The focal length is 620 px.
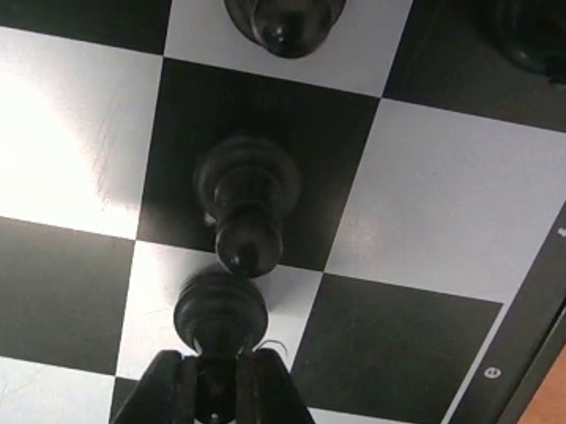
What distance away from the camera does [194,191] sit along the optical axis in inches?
3.71

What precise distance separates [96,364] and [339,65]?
0.07 m

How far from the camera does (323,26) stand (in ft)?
0.21

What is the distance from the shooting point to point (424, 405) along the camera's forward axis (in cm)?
12.4

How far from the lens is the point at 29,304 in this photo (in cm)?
10.6

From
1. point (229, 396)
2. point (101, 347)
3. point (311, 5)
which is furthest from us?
point (101, 347)

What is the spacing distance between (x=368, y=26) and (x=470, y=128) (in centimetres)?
2.2

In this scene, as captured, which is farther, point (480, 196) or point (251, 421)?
point (480, 196)

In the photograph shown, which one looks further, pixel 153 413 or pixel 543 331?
pixel 543 331

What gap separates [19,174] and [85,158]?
0.01 metres

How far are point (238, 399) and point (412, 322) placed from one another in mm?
40

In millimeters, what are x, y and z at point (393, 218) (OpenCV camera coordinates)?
(17, 1, 101)

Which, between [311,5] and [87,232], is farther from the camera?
[87,232]

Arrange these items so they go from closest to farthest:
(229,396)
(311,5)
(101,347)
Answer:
(311,5) < (229,396) < (101,347)

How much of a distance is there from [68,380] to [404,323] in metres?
0.06

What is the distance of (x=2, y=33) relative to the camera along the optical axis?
0.08 meters

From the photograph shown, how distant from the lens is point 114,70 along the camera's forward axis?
8.5 cm

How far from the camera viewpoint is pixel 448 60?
3.45 inches

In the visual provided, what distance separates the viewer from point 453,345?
11.6 cm

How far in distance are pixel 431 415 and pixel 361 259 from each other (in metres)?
0.04

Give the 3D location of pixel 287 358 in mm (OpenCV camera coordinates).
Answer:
(1, 27, 115)

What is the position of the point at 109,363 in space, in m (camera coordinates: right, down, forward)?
(-0.032, 0.028, 0.114)

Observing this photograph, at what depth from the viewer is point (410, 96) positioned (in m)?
0.09
